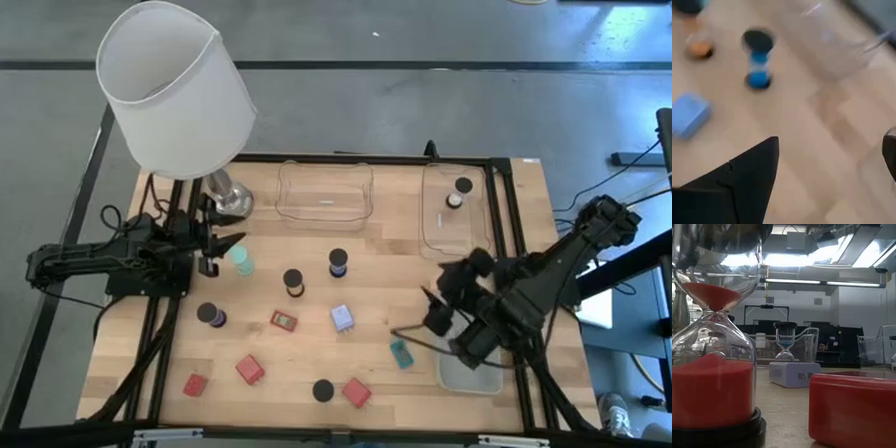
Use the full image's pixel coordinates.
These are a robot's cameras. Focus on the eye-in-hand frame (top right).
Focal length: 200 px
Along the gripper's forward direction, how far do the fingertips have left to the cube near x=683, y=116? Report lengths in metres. 0.167 m or so.
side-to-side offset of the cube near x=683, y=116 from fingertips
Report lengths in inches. 7.7 in to the left, more or less.
